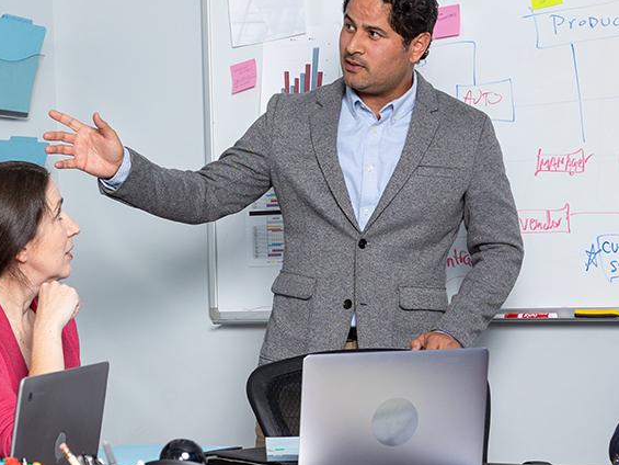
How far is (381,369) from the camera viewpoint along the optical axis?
1736mm

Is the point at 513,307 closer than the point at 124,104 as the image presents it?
Yes

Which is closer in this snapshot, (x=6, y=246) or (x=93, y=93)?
(x=6, y=246)

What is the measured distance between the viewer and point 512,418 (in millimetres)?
3329

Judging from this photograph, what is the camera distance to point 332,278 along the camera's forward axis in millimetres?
3065

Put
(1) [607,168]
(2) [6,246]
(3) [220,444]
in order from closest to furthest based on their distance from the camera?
(2) [6,246] → (1) [607,168] → (3) [220,444]

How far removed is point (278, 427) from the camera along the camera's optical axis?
2.54m

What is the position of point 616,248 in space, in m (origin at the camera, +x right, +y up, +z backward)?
(0.81, -0.04, -3.17)

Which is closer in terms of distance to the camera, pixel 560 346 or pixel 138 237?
pixel 560 346

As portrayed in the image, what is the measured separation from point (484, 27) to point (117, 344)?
161cm

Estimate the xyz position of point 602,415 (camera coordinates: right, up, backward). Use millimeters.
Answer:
(787, -493, -3217)

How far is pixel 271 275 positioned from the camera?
3.68m

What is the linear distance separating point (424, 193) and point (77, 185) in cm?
149

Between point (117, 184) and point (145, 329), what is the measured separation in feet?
3.64

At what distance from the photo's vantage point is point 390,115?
3137 millimetres

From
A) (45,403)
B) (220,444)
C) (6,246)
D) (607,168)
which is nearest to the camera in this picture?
(45,403)

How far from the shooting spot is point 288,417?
8.40 feet

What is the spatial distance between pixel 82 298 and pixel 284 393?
5.30 feet

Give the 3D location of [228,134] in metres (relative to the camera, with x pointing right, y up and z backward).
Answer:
(-0.26, 0.31, -3.74)

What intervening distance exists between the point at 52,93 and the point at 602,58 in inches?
74.1

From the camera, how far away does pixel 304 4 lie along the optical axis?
3.59m

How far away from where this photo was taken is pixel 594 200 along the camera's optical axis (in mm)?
3190

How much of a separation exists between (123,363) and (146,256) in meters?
0.38
